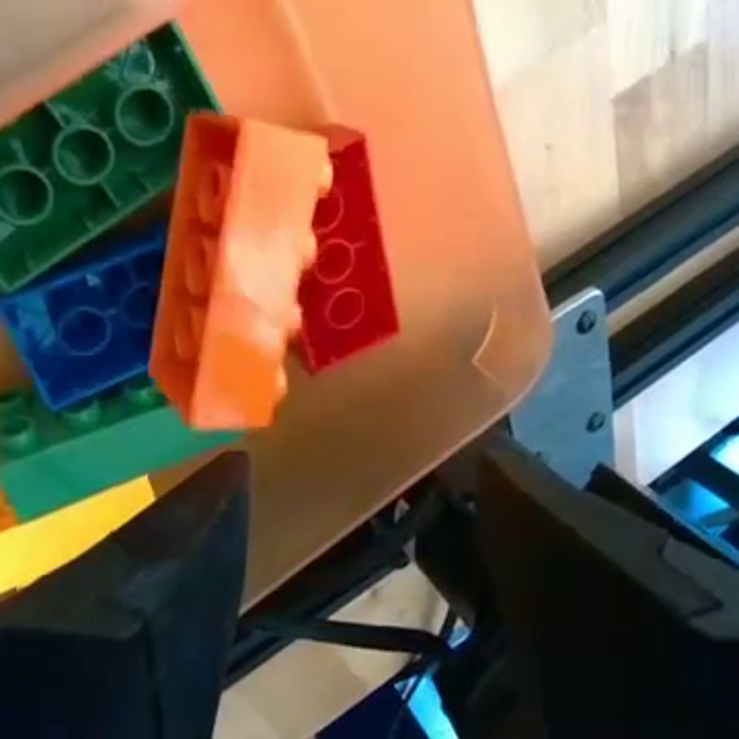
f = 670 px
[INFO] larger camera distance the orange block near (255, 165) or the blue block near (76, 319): blue block
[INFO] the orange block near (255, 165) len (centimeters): 6.3
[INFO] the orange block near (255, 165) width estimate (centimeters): 2.9
